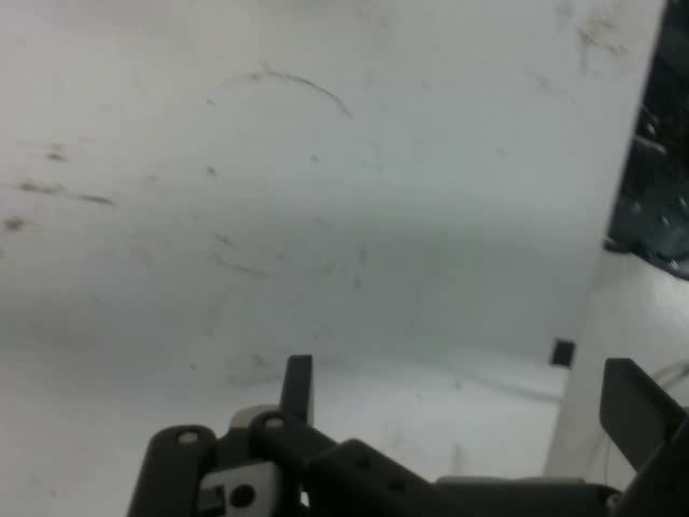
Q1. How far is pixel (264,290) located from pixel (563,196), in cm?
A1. approximately 17.3 centimeters

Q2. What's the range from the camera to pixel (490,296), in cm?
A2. approximately 37.7 centimeters

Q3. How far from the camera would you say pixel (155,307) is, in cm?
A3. approximately 35.1 centimeters

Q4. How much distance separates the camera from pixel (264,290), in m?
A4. approximately 0.356 meters

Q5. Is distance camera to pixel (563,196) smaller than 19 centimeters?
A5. no

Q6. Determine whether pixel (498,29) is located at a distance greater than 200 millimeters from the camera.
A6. yes

